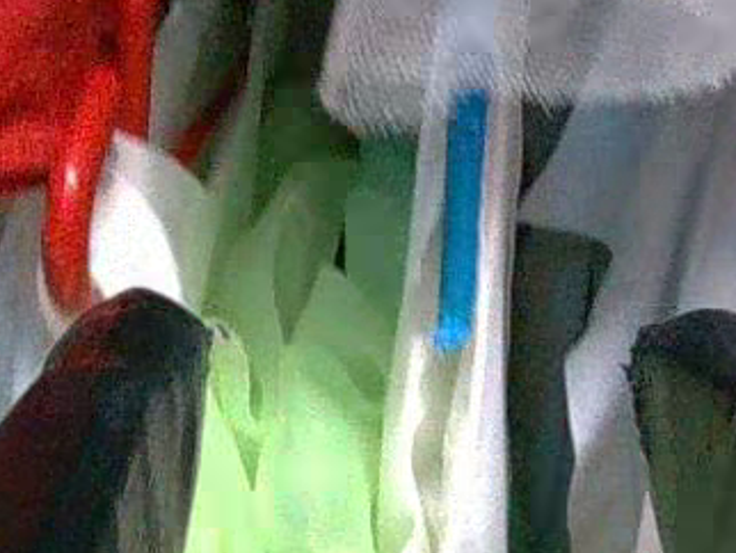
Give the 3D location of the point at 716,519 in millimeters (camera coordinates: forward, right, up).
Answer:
(84, 31, -22)

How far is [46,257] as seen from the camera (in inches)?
4.85

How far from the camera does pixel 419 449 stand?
0.22m

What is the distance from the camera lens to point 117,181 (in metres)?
0.13

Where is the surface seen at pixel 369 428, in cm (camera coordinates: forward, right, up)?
(22.8, 0.0, -3.7)

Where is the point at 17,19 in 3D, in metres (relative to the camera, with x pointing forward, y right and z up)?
(0.115, -0.043, 0.031)

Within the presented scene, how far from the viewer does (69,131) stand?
0.12m

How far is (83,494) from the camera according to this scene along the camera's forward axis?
0.210 feet

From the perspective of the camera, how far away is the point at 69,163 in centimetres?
12.2

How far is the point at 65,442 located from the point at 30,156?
0.06 metres

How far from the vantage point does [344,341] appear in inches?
9.21

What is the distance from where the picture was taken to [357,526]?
0.730ft

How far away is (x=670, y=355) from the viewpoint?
9.4 centimetres
